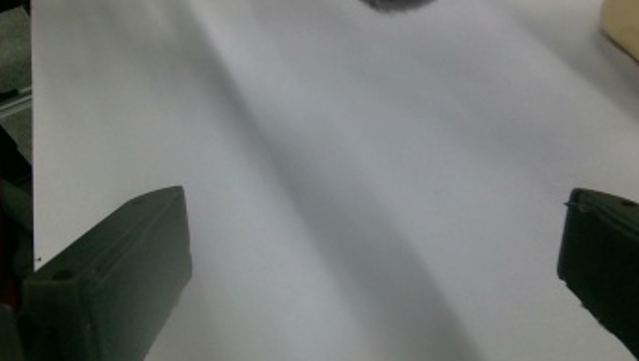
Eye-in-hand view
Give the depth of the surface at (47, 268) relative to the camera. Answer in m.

0.061

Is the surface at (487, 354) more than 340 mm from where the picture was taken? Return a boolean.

False

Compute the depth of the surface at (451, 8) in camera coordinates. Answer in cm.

24.2

